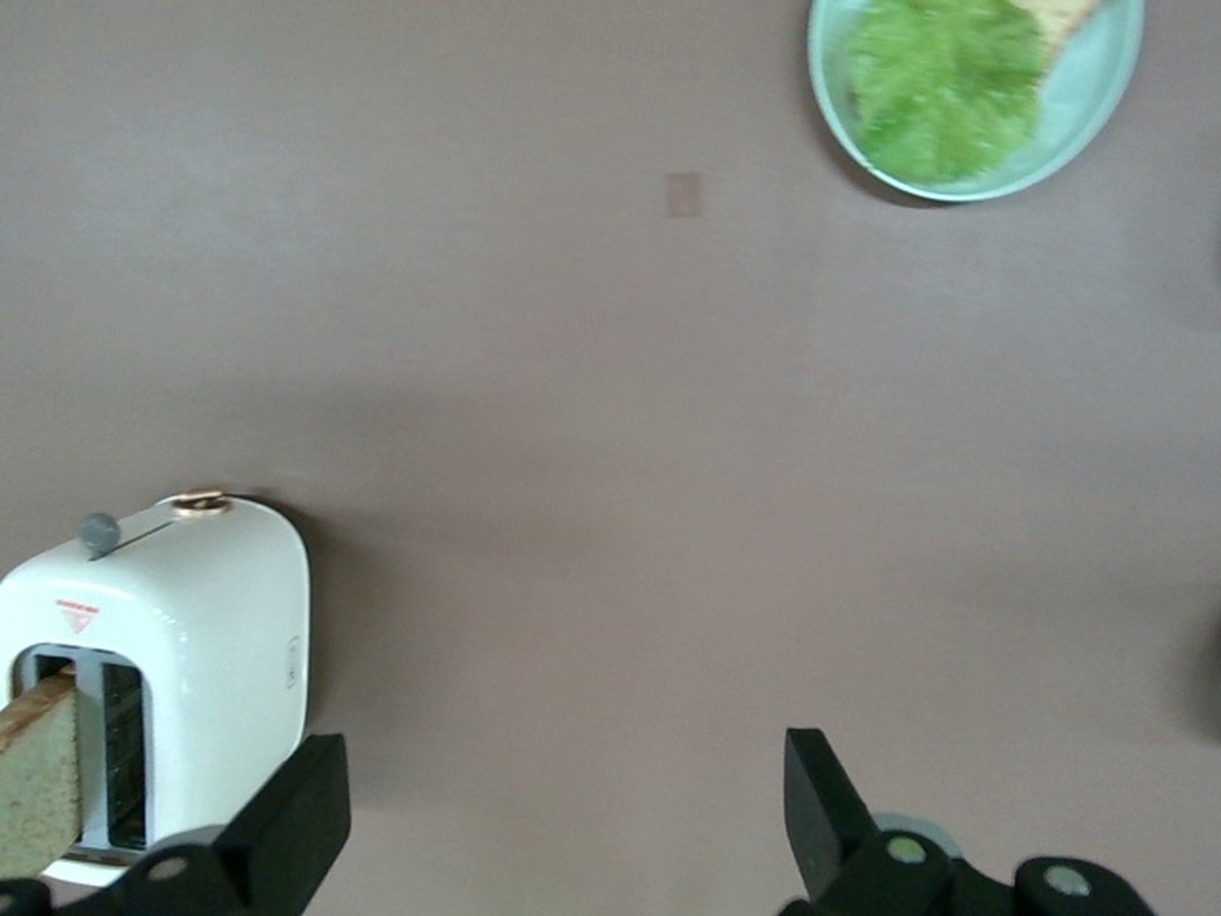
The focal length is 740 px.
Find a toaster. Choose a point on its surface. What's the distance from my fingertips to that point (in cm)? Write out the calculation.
Where the fingertips would meet: at (570, 745), depth: about 16.4 cm
Toaster: at (176, 605), depth: about 44.0 cm
Ahead = object depth - fingertip depth = 44.0 - 16.4 = 27.6 cm
Right of the fingertips: about -25.4 cm
Down from the fingertips: about 2.2 cm
Total distance = sqrt(ahead^2 + right^2 + down^2) = sqrt(27.6^2 + (-25.4)^2 + 2.2^2) = 37.6 cm
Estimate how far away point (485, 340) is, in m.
0.542
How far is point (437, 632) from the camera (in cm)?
59.5
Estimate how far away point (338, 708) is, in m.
0.617
